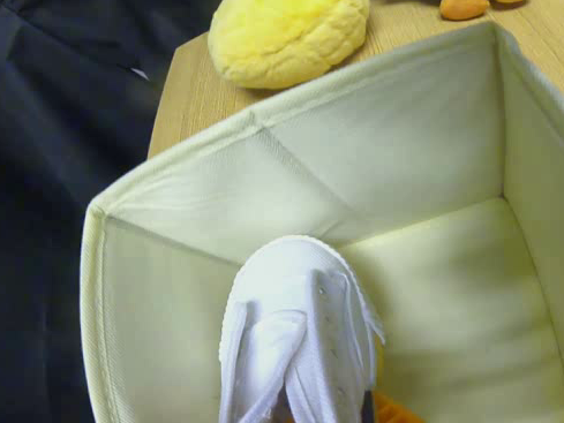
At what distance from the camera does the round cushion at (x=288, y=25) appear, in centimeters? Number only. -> 28.4
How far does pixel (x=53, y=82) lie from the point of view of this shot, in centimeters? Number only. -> 59.8
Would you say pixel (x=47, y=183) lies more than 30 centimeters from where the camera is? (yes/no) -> yes
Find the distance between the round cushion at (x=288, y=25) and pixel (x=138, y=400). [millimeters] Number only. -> 320
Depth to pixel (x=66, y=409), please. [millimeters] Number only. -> 521
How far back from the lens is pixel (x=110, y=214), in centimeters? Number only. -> 20.7
